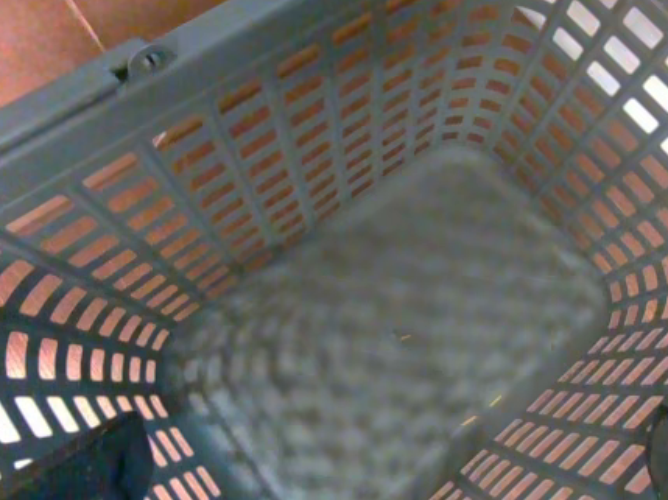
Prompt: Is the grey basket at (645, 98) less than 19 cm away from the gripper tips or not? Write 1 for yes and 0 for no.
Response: 0

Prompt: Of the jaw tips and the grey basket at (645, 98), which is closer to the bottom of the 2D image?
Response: the jaw tips

